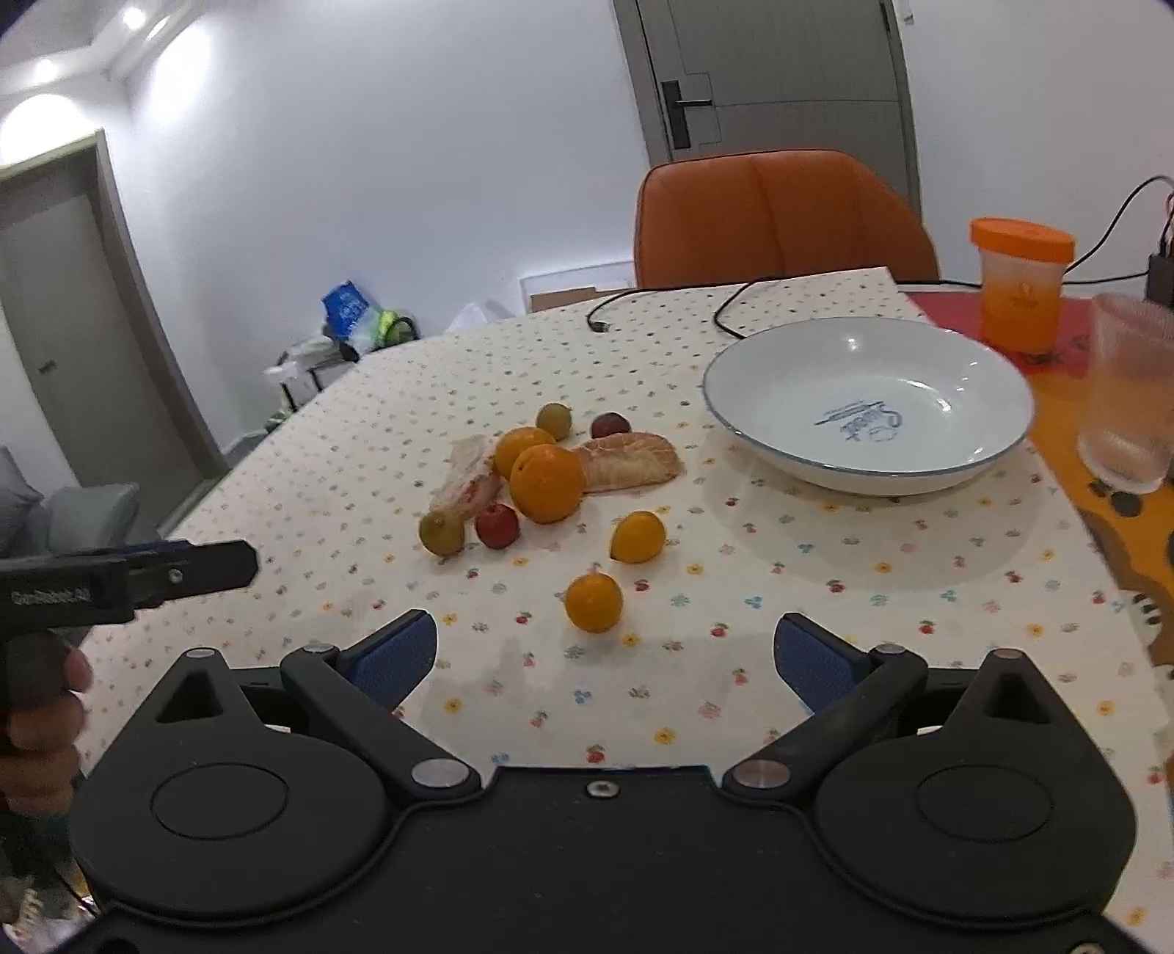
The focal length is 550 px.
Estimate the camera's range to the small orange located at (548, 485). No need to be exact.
That's 28 cm.
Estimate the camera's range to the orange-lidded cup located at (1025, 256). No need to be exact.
That's 30 cm.
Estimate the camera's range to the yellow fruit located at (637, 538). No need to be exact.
That's 25 cm.
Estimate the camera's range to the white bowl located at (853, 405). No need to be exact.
That's 33 cm.
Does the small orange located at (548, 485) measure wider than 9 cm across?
No
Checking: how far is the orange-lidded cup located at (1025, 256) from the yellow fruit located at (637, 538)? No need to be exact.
Estimated: 38 cm.
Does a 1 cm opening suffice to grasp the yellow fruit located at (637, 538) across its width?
No
